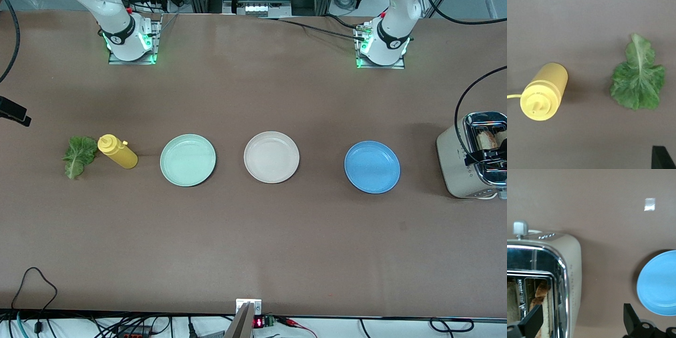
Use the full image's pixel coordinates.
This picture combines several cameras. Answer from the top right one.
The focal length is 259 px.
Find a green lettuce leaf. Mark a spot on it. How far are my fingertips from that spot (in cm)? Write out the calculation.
Where the fingertips would meet: pixel (578, 151), depth ≈ 16.4 cm
Green lettuce leaf: pixel (637, 79), depth ≈ 55.4 cm
Forward = object depth - fingertip depth = 55.4 - 16.4 = 39.0 cm
Right of the fingertips ≈ 10.1 cm
Down from the fingertips ≈ -1.1 cm
Total distance = sqrt(forward^2 + right^2 + down^2) = sqrt(39.0^2 + 10.1^2 + (-1.1)^2) = 40.3 cm
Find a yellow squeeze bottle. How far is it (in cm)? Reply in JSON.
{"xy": [544, 93], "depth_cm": 40.6}
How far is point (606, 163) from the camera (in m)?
0.616
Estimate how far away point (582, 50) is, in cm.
56.2
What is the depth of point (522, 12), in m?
0.548
